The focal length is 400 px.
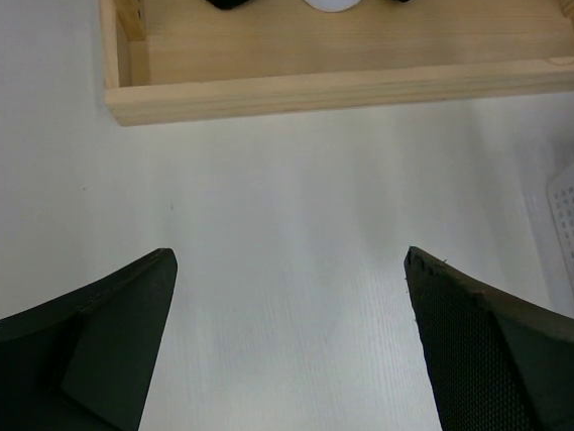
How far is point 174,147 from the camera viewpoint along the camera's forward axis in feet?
1.302

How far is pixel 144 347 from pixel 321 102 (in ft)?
1.096

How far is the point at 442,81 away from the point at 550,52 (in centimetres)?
18.6

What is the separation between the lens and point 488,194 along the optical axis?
1.404ft

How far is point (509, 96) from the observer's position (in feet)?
1.488

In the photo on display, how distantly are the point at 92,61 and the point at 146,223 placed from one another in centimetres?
18.4

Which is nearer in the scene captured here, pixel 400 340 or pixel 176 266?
pixel 176 266

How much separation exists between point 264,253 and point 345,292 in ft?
0.288

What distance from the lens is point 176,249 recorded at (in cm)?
37.9

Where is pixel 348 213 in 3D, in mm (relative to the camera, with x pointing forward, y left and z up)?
(405, -63, 2)

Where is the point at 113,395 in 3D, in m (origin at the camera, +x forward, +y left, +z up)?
(0.100, 0.044, -0.046)

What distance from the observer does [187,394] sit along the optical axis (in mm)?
356

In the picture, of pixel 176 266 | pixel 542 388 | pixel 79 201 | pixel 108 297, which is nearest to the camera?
pixel 542 388

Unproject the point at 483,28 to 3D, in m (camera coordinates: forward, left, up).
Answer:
(0.463, -0.235, 0.223)

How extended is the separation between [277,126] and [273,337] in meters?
0.212

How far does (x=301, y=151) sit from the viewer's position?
41.1cm

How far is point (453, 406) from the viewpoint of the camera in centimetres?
10.7

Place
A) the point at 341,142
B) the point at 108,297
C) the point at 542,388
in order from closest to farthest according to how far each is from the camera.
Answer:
the point at 542,388 < the point at 108,297 < the point at 341,142

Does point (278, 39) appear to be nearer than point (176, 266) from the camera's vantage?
No

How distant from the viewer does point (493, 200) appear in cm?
42.7

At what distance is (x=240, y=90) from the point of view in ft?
1.189

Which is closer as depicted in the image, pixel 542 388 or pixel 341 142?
pixel 542 388

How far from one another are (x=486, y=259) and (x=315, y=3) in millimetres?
336
